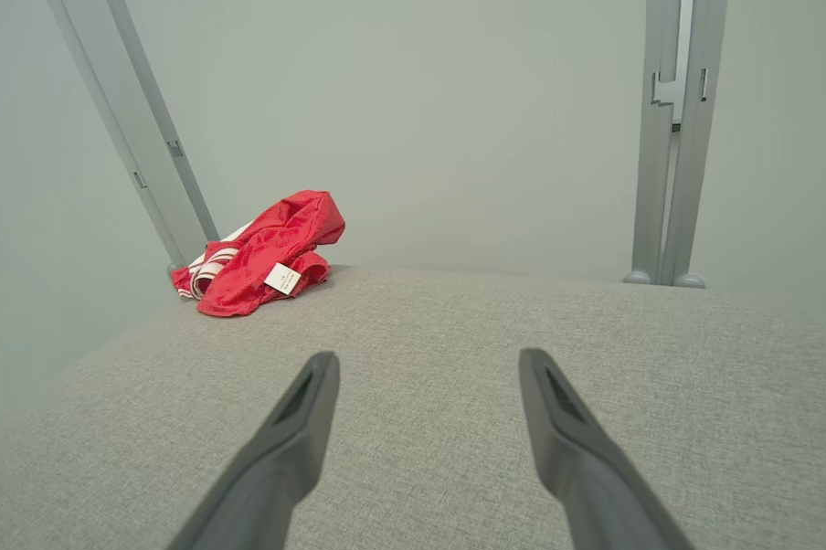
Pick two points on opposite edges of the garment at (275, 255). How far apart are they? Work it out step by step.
True span: about 19.1 cm
Opposite edges: (198, 302), (341, 217)
Apparent span = sqrt((341 - 198)^2 + (302 - 217)^2) = 166 px
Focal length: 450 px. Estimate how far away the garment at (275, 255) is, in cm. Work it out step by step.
Depth = focal length * true span / apparent span = 450 * 19.1 / 166 = 51.8 cm
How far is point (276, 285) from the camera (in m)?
0.472
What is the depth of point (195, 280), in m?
0.519
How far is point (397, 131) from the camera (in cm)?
74.5
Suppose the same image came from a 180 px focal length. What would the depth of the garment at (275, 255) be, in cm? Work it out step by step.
Depth = focal length * true span / apparent span = 180 * 19.1 / 166 = 20.7 cm
